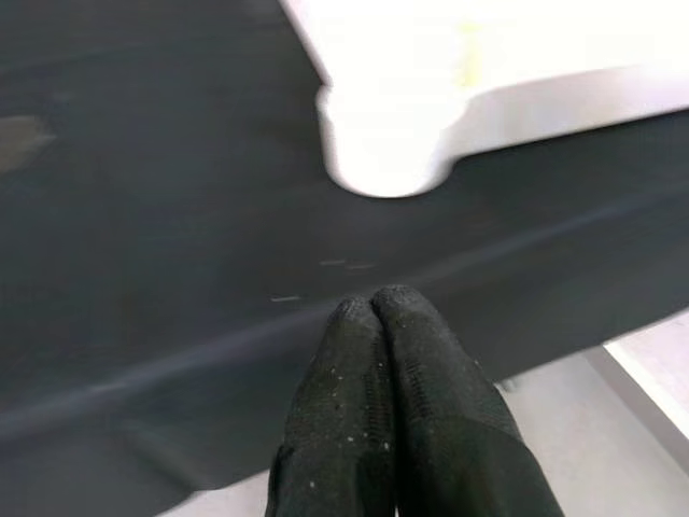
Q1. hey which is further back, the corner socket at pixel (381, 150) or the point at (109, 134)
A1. The point at (109, 134).

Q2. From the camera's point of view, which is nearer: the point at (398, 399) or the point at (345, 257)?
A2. The point at (398, 399).

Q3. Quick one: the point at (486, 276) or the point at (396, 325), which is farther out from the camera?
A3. The point at (486, 276).

